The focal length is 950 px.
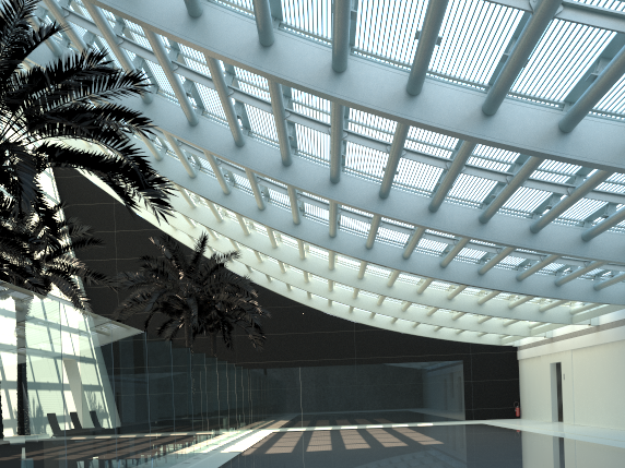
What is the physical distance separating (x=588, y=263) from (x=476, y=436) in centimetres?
850

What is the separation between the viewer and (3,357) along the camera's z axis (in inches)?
378

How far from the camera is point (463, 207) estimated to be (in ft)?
59.6

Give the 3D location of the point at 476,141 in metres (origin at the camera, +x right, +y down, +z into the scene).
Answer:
(2.03, -1.12, 12.26)

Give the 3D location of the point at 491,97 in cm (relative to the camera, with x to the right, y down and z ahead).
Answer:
(207, -155, 1161)

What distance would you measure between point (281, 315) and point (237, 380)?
8.03 metres

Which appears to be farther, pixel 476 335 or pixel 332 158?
pixel 476 335

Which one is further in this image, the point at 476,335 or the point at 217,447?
the point at 476,335

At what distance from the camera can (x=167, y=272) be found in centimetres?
3049

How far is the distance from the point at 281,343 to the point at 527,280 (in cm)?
2003

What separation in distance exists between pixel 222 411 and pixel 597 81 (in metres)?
20.9

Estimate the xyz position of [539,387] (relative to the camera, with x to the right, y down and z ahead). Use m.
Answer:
(9.19, 6.20, 38.30)

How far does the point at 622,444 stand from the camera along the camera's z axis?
2123 centimetres

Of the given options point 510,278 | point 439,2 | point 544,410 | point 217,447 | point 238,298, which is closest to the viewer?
point 439,2

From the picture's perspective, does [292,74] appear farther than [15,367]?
Yes

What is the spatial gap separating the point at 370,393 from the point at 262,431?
5136 mm

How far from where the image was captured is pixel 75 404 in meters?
12.2

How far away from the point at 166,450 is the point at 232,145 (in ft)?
20.1

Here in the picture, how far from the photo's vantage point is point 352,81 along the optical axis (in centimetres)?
1226

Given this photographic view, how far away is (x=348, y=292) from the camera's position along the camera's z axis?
36.2m

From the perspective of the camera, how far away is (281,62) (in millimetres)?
12314

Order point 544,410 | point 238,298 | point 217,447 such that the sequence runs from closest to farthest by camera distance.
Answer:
1. point 217,447
2. point 238,298
3. point 544,410

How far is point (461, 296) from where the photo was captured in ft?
98.6
